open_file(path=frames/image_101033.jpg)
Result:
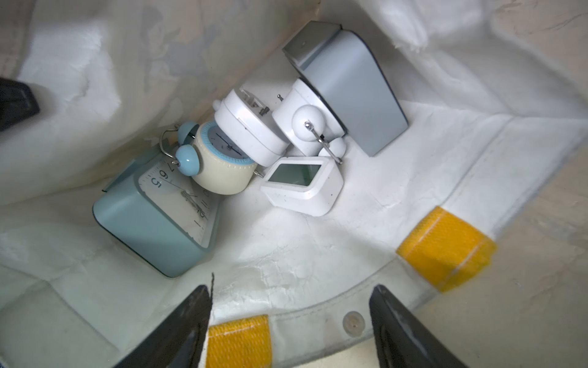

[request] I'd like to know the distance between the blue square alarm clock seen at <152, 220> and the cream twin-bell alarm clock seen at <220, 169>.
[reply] 8 cm
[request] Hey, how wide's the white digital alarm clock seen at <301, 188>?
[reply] 6 cm
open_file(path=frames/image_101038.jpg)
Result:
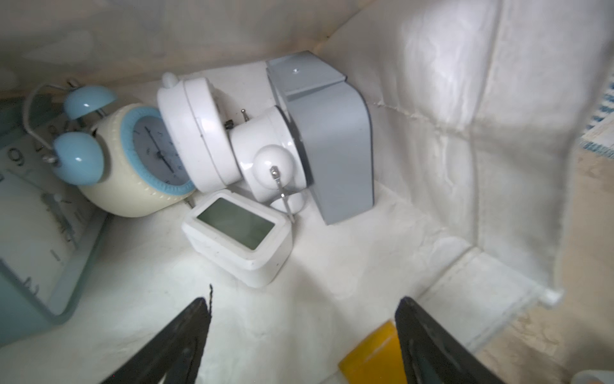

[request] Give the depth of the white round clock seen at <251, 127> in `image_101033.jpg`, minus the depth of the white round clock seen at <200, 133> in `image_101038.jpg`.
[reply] 6 cm
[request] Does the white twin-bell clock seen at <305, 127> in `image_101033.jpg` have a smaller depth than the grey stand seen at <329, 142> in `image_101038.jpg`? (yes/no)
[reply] no
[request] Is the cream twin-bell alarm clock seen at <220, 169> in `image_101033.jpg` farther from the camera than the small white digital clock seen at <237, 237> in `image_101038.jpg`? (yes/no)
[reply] yes
